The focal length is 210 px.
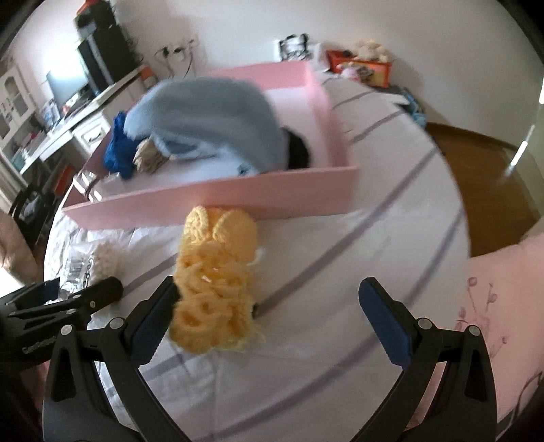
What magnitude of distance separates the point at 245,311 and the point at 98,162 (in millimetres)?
276

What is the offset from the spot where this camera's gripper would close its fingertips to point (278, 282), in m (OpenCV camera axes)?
(0.005, 0.005, 0.003)

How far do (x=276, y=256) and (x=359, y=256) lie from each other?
58 millimetres

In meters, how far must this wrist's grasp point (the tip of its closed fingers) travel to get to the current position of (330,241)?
0.048

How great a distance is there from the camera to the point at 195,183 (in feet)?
0.406

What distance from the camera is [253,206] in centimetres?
14.4

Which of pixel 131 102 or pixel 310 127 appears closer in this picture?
pixel 310 127

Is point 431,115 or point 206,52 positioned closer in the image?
point 206,52

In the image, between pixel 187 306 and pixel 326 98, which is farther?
pixel 326 98

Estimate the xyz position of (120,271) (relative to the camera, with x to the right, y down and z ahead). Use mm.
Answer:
(-132, 46, 147)

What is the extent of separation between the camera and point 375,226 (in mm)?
143

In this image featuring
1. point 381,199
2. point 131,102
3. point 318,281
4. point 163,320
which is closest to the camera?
point 163,320

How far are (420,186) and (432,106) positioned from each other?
72.73 inches

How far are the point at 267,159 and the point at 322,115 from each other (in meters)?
0.118

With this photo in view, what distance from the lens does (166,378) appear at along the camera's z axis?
100 millimetres

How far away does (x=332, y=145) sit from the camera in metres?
0.173

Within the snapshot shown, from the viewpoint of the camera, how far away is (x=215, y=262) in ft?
0.370

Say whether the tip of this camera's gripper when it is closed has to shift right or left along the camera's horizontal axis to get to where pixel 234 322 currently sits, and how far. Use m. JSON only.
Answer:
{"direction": "left", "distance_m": 0.020}

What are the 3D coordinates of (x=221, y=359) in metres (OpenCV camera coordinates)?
(-0.030, 0.088, 0.107)

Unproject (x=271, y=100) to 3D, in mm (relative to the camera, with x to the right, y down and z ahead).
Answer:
(2, -167, 264)

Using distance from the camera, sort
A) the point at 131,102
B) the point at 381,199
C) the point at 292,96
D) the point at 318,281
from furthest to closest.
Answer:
1. the point at 131,102
2. the point at 292,96
3. the point at 381,199
4. the point at 318,281

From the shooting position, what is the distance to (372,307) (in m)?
0.086

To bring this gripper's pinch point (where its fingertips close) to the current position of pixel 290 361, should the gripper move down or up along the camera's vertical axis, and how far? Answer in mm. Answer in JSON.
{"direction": "down", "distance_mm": 48}

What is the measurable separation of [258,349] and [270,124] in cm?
14.0

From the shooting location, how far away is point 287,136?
17.2 centimetres

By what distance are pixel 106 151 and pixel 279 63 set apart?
0.889 feet

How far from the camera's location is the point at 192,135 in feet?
0.308
